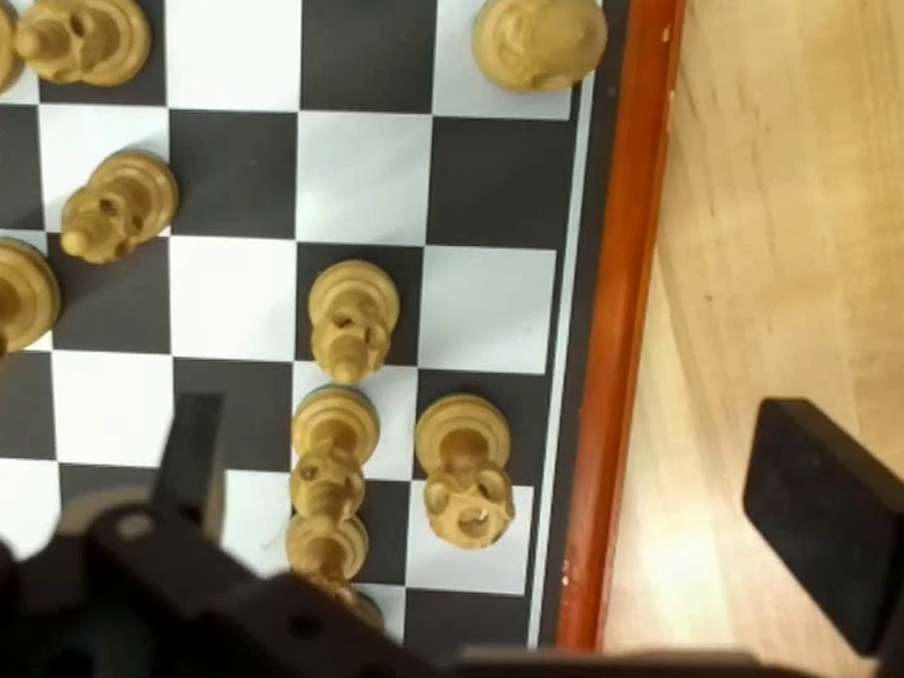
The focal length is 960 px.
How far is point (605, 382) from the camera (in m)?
0.306
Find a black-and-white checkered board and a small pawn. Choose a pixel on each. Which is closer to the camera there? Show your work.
Black-and-white checkered board: at (332, 128), depth ≈ 28.5 cm
Small pawn: at (118, 211), depth ≈ 24.9 cm
Compare the depths: 24.9 < 28.5
Closer: small pawn
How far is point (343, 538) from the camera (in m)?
0.310
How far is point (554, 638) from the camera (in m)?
0.328
